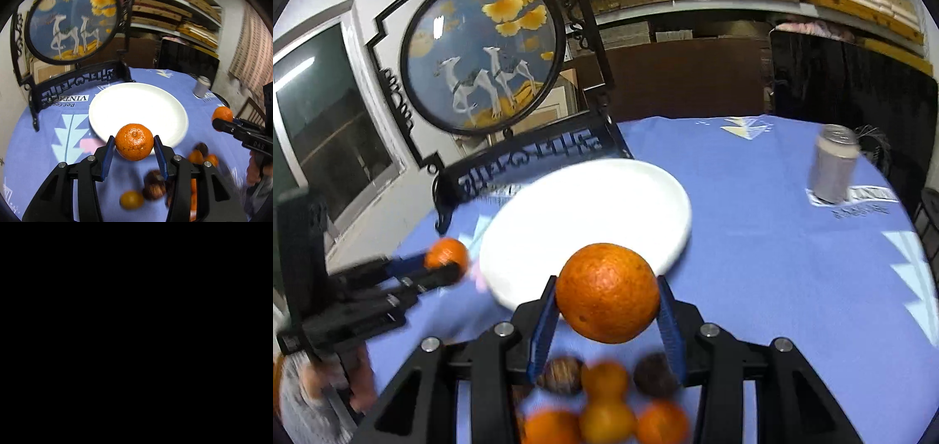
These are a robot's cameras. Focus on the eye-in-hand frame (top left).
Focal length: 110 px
Q1. Estimate the distance from the camera to the white plate at x=136, y=106.
A1. ~31.2 cm

Q2. Depth to the mandarin at x=134, y=142, please.
A2. ~10.4 cm

Q3. Tell me if the mandarin at x=134, y=142 is wider than 6 cm. Return a boolean.
A3. false

